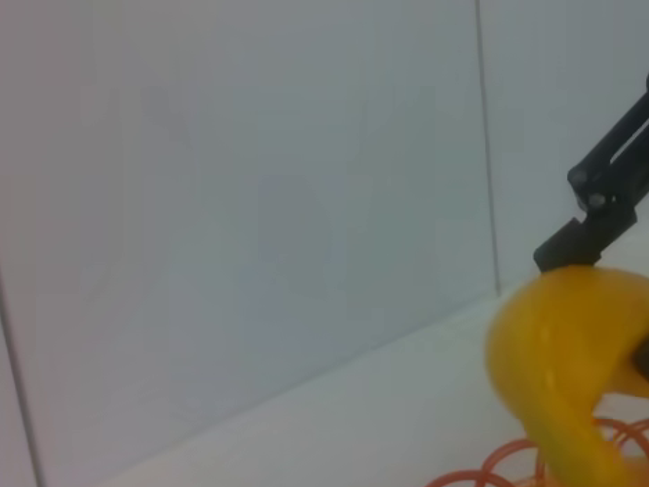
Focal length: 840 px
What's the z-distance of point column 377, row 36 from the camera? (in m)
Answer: About 0.588 m
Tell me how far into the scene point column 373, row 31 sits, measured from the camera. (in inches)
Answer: About 23.0 in
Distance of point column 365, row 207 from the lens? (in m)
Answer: About 0.600 m
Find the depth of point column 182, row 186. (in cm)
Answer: About 50.1 cm
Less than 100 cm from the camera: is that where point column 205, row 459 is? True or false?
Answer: True
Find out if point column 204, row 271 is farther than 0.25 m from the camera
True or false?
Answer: True
